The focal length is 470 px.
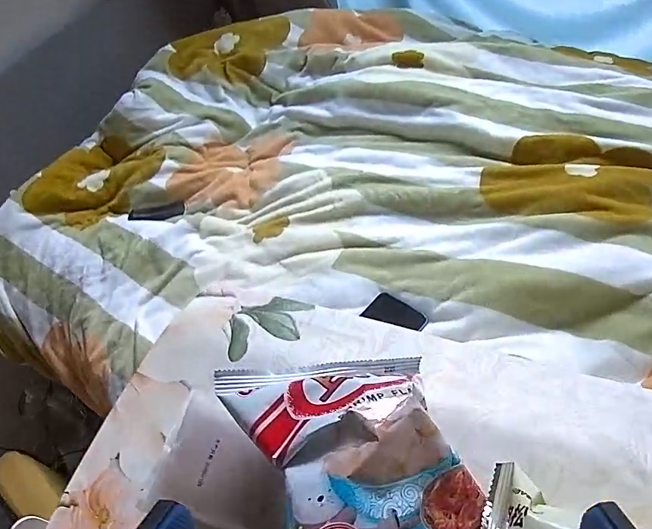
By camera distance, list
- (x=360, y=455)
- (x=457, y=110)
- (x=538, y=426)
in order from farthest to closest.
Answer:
(x=457, y=110) > (x=538, y=426) > (x=360, y=455)

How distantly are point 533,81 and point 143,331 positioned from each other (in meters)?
0.82

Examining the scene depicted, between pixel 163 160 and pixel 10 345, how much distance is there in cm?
50.3

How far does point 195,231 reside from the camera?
0.80m

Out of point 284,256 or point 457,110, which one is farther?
point 457,110

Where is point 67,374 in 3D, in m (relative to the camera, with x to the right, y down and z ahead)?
(-0.504, 0.180, 0.778)

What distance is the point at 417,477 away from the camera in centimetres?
17.7

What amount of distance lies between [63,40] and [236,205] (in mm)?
814

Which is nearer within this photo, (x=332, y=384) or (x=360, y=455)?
(x=360, y=455)

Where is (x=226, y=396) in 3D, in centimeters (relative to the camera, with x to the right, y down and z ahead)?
(-4.8, 6.0, 21.1)

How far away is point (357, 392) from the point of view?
19.3 cm

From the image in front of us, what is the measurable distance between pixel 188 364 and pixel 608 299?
43.7 centimetres

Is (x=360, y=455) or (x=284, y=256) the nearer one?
(x=360, y=455)

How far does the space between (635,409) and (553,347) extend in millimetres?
238

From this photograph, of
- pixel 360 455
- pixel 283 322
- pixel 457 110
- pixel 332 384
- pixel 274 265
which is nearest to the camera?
pixel 360 455

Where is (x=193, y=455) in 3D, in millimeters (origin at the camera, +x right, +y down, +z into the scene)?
(-78, 104, 239)

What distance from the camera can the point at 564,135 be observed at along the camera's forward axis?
0.66 m

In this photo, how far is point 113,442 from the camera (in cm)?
30.8

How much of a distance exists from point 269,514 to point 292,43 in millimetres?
1102

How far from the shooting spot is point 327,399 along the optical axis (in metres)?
0.20

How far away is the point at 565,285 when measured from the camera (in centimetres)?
47.7

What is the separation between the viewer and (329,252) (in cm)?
65.5

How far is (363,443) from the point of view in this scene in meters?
0.17
